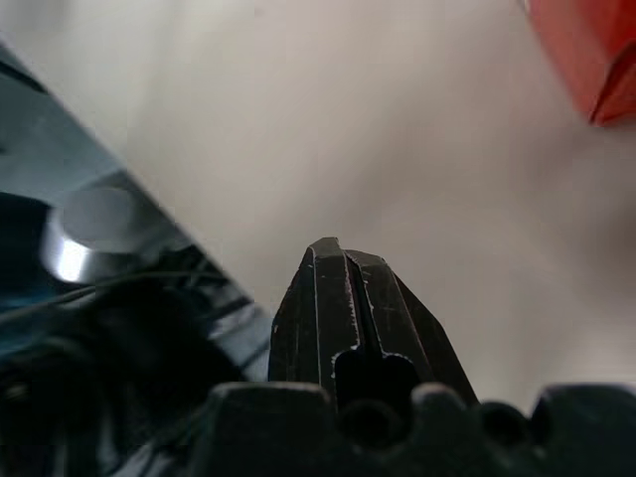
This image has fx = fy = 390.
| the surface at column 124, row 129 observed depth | 20 cm |
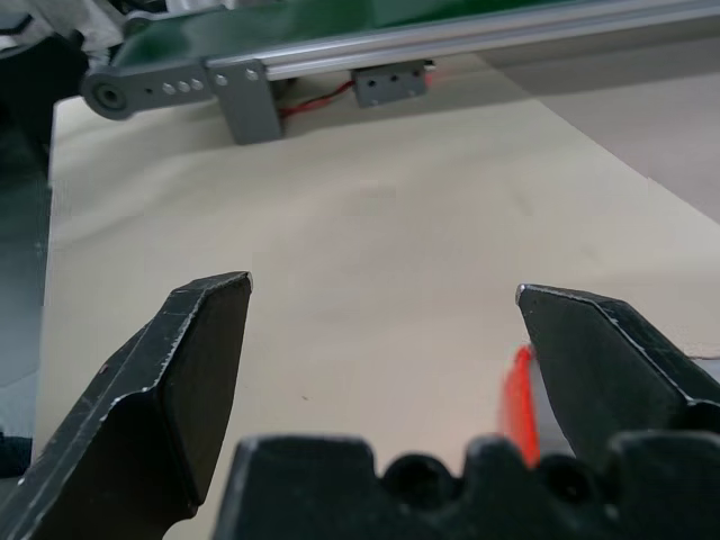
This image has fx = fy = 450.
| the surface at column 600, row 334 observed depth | 7 cm |
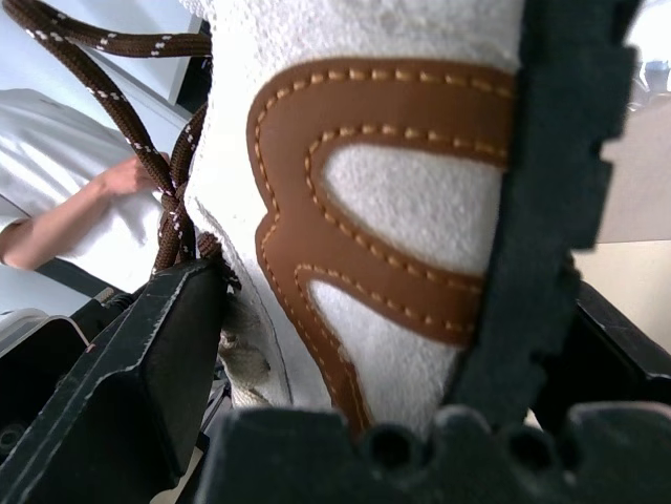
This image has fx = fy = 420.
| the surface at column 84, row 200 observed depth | 86 cm |
